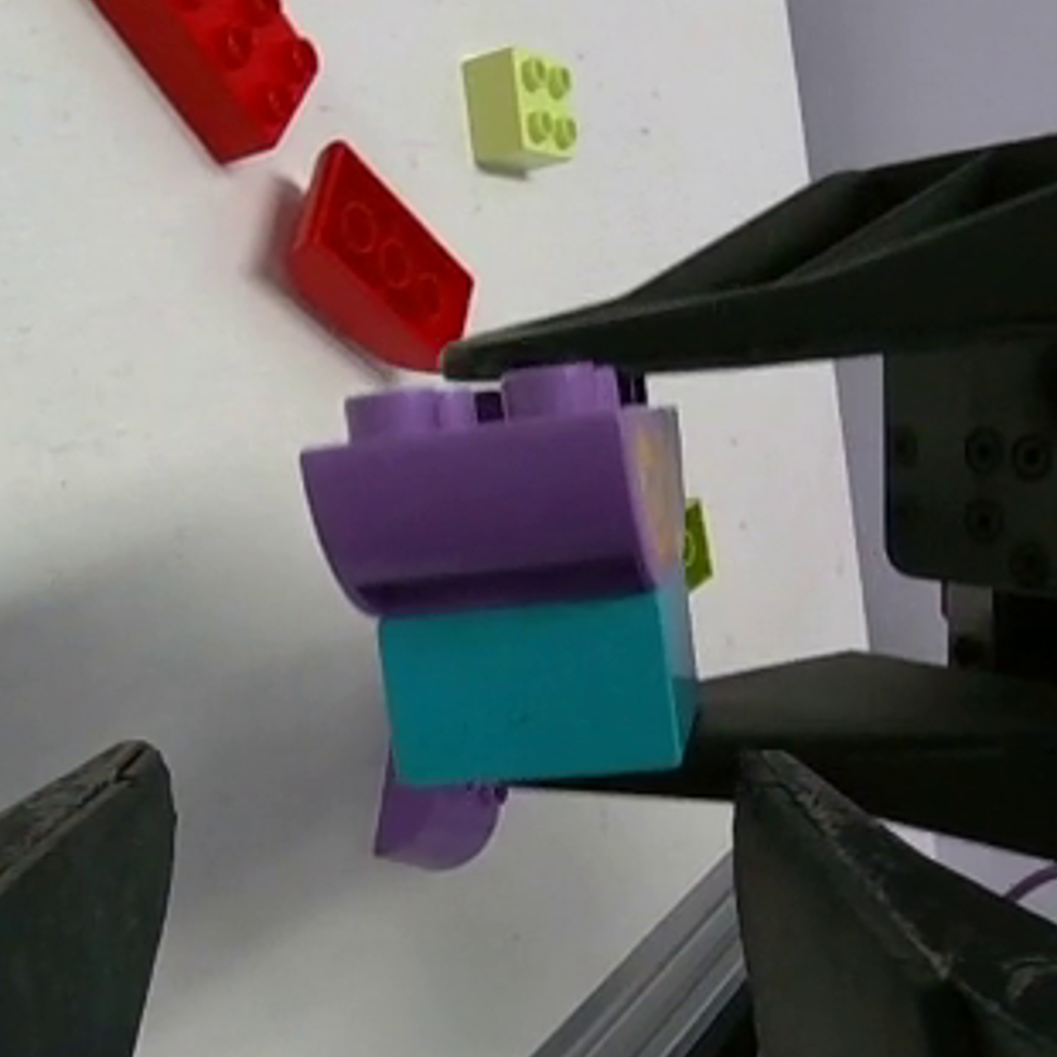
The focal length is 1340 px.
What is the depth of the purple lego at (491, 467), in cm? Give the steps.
Actual size ~ 2.2 cm
Edge pixels: (484, 393), (504, 603)
Size in the image = sqrt((504 - 484)**2 + (603 - 393)**2) = 211 px
Depth = focal length * actual size / size in the image = 1340 * 2.2 / 211 = 14.0 cm
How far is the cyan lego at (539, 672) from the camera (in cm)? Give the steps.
Actual size ~ 1.9 cm
Edge pixels: (531, 605), (552, 775)
Size in the image = sqrt((552 - 531)**2 + (775 - 605)**2) = 171 px
Depth = focal length * actual size / size in the image = 1340 * 1.9 / 171 = 14.9 cm
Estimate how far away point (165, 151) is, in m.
0.316
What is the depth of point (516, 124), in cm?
41.9
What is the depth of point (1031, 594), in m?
0.189
